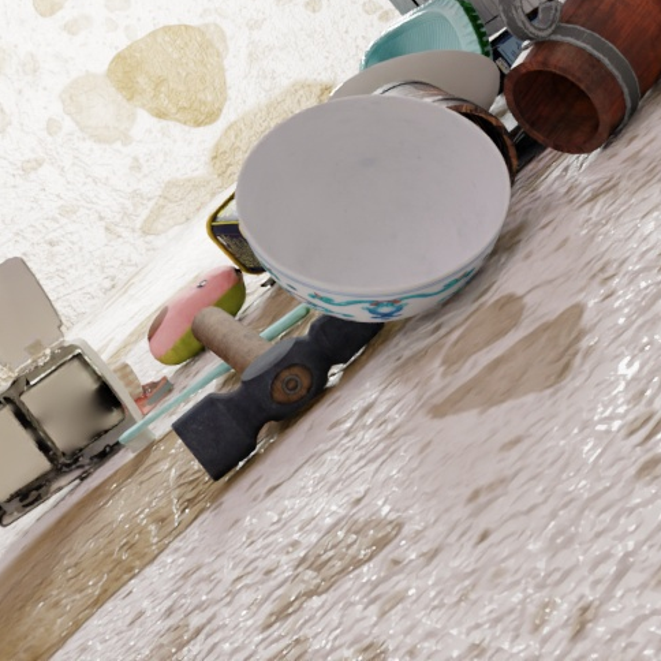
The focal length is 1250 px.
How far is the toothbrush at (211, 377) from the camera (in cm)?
91.8
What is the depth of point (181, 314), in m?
1.105
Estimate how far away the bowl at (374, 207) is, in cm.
68.1
